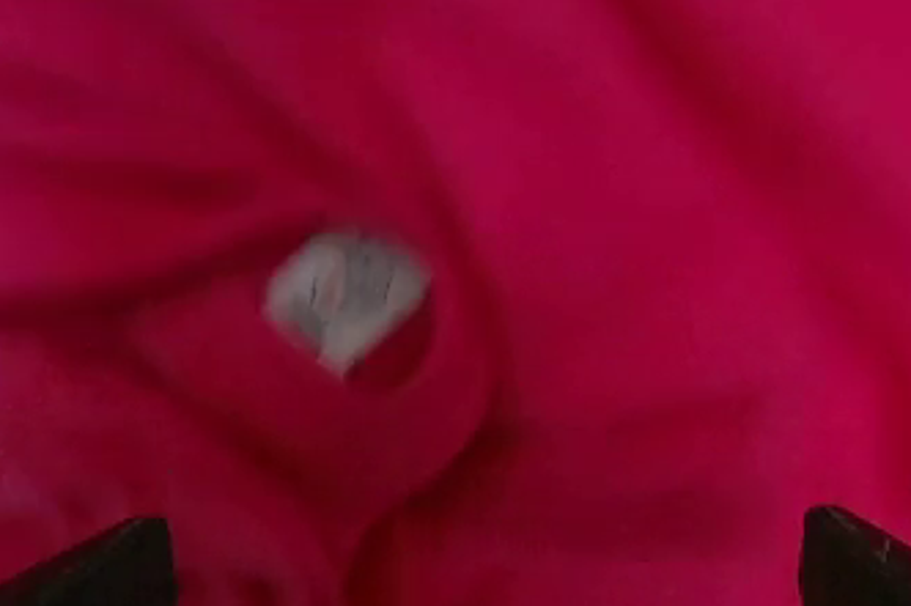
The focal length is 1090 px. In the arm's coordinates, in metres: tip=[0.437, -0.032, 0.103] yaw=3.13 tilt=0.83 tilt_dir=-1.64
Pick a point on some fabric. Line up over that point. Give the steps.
Fabric: pixel (906, 179)
Going straight down, the gripper lands at: (478, 484)
Gap right in the image ≈ 0.072 m
Gap up in the image ≈ 0.053 m
Image right, in the arm's axes = (cos(yaw), sin(yaw)) = (cos(3.13), sin(3.13)) = (-1.000, 0.012)
Image up, in the arm's axes = (-sin(yaw), cos(yaw)) = (-0.012, -1.000)
Move = gap right · image right + gap up · image up = 0.072 · (-1.000, 0.012) + 0.053 · (-0.012, -1.000) = (-0.073, -0.052) m
Target = tip + move = (0.437, -0.032) + (-0.073, -0.052) = (0.364, -0.084) m
Distance to move = √((-0.073)² + (-0.052)²) = 0.090 m
Lined up to begin with (within 0.02 m)? 0.090 ≥ 0.02, so no
